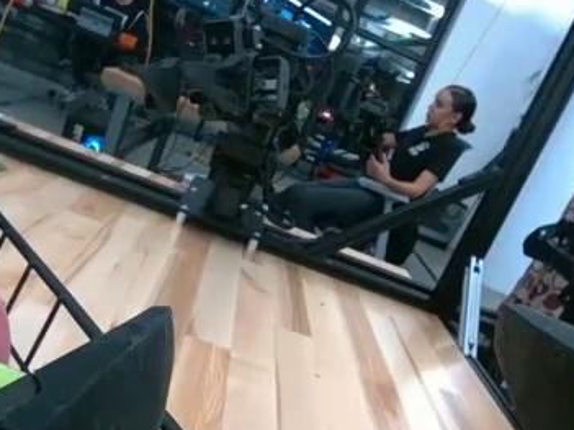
Estimate how far from the lens the spot at x=280, y=128 is. Answer in cm.
roughly 71.1 centimeters
Estimate how far from the lens the spot at x=260, y=12 is. Answer in cm.
roughly 61.7 centimeters
Estimate how far from the lens the spot at x=352, y=337 is. Answer in cm.
roughly 59.2 centimeters
Estimate how far from the lens the spot at x=133, y=2 is. Answer in cm.
roughly 370.2 centimeters
Estimate how far from the lens the spot at x=537, y=141 is. Answer in cm.
roughly 74.7 centimeters
Estimate how far from the lens the spot at x=22, y=80 is. Answer in cm.
roughly 382.7 centimeters
